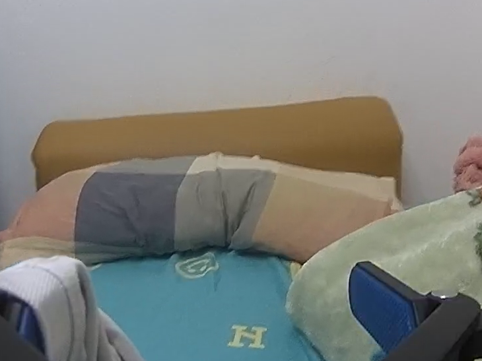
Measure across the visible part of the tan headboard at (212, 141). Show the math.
Real span ≈ 82.3 cm
Edge pixels: (38, 139), (401, 144)
Span in pixels = sqrt((401 - 38)^2 + (144 - 139)^2) = 363 px
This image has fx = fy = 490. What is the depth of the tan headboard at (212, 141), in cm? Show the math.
Distance = focal length * real span / span in pixels = 490 * 82.3 / 363 = 111.1 cm
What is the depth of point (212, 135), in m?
1.063
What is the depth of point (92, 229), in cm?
74.2
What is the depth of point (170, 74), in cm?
116.3
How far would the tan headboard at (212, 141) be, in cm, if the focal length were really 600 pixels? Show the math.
Distance = focal length * real span / span in pixels = 600 * 82.3 / 363 = 136.0 cm
